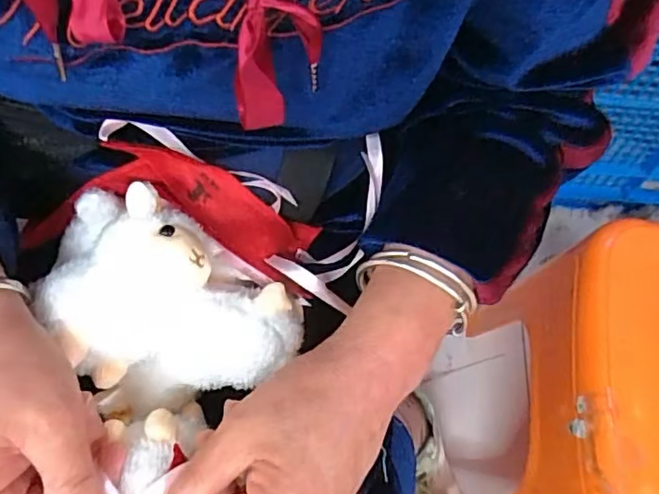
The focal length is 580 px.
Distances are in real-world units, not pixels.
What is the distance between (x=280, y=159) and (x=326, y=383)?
0.158m

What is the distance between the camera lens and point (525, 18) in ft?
0.898

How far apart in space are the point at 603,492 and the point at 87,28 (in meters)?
0.464

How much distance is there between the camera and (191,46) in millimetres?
260

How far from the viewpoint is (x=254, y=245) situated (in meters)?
0.359

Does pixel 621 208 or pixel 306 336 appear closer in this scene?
pixel 306 336

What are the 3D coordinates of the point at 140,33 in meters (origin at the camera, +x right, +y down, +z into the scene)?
(-0.083, -0.094, 0.254)

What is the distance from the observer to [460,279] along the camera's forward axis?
31.1cm

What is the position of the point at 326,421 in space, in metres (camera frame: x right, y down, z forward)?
(-0.001, 0.078, 0.260)

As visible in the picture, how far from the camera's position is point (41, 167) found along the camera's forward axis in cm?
36.5

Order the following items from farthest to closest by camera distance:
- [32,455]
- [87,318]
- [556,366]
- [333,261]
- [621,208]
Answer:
[621,208]
[556,366]
[333,261]
[87,318]
[32,455]

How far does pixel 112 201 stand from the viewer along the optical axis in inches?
13.59

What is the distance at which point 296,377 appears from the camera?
280 mm

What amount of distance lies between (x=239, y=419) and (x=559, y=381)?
0.351m

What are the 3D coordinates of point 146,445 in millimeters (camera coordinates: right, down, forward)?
(-93, 101, 293)

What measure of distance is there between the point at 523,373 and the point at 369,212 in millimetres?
528

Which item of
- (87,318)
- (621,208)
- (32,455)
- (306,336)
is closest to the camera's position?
(32,455)

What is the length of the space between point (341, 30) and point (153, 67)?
0.089 m

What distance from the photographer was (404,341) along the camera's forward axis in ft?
0.937

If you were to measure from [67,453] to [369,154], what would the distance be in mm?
253

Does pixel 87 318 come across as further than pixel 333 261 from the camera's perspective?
No

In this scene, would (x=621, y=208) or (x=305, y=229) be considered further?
(x=621, y=208)

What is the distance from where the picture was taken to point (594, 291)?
52.1 cm
